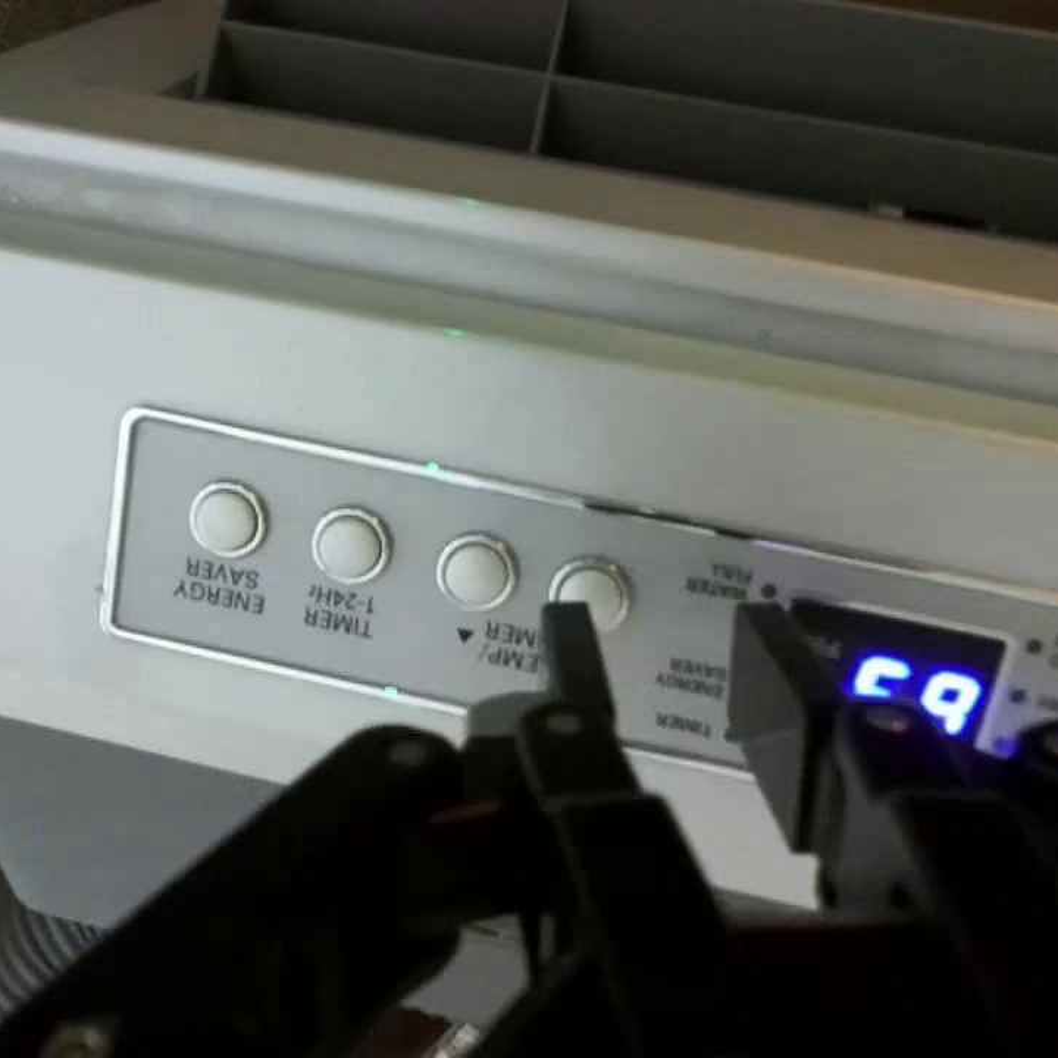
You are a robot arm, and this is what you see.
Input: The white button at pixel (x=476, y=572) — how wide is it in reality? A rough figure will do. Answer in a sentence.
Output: The estimated width of the white button at pixel (x=476, y=572) is 15 mm.
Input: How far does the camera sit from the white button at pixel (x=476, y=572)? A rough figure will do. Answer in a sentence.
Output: The white button at pixel (x=476, y=572) sits 211 mm from the camera.
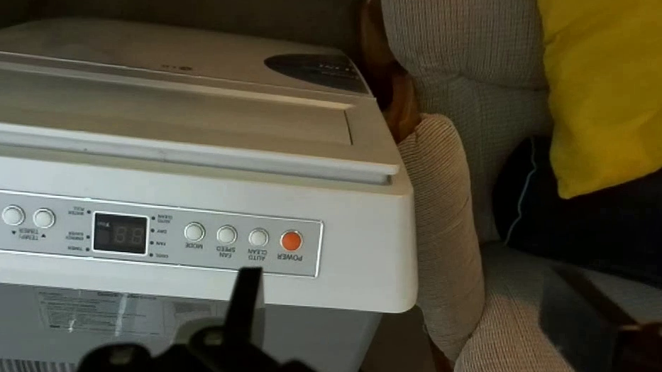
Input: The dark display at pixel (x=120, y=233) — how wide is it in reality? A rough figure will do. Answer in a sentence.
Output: The estimated width of the dark display at pixel (x=120, y=233) is 40 mm.
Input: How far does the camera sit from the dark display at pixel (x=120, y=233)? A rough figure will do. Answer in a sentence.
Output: The dark display at pixel (x=120, y=233) sits 410 mm from the camera.
